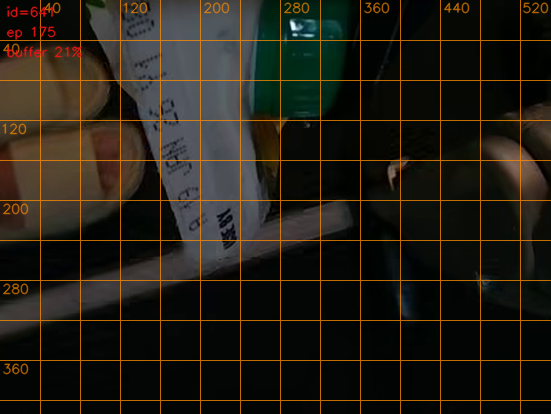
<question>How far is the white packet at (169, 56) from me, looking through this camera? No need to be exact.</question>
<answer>Around 0.07 m.</answer>
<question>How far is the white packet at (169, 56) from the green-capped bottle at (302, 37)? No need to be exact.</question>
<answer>Around 0.02 m.</answer>
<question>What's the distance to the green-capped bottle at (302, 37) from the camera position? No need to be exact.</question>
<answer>Around 0.08 m.</answer>
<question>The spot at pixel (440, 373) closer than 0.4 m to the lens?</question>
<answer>Nope.</answer>
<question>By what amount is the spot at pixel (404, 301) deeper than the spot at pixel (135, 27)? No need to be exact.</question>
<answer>Around 0.49 m.</answer>
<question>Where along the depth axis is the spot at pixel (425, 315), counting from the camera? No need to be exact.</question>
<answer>Around 0.56 m.</answer>
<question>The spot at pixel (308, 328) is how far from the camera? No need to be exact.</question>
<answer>Around 0.55 m.</answer>
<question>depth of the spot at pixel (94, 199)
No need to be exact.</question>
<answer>Around 0.49 m.</answer>
